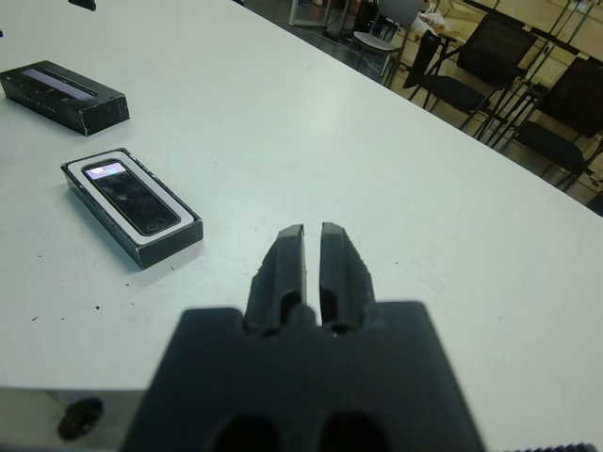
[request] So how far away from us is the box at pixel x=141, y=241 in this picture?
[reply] 7.1 in
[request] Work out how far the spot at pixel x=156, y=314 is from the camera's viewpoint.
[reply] 7.0 in
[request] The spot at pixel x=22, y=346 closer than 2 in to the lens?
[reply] no
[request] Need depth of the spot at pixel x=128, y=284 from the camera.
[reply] 7.3 in
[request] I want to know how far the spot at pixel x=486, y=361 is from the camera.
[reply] 8.5 in
